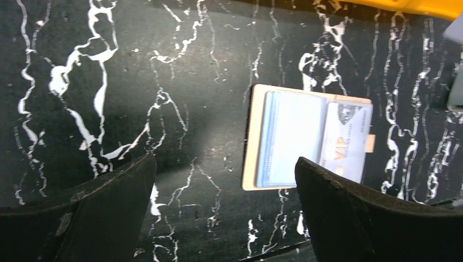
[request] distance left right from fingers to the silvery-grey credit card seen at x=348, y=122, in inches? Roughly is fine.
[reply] Right: 5 inches
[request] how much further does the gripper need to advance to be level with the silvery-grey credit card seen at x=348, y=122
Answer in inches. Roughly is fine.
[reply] 4 inches
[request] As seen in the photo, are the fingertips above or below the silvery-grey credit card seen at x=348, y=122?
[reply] Below
